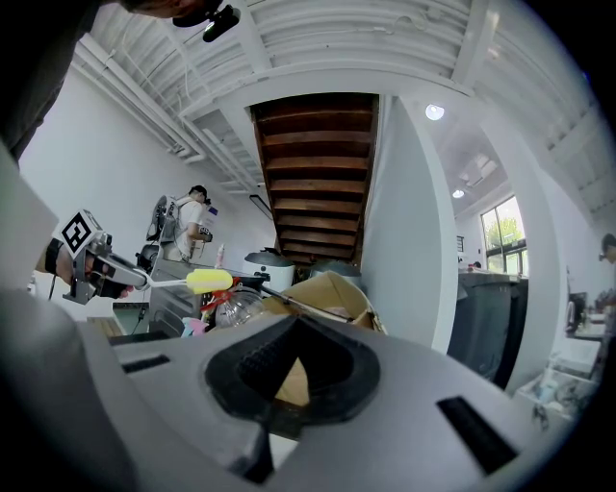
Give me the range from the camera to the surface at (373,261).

About 1.46 m from the camera.

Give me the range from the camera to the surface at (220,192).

About 2.46 m from the camera.

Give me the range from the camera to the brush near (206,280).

About 0.25 m from the camera.

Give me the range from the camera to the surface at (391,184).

About 1.10 m from the camera.

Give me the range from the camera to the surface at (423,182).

About 0.60 m from the camera.

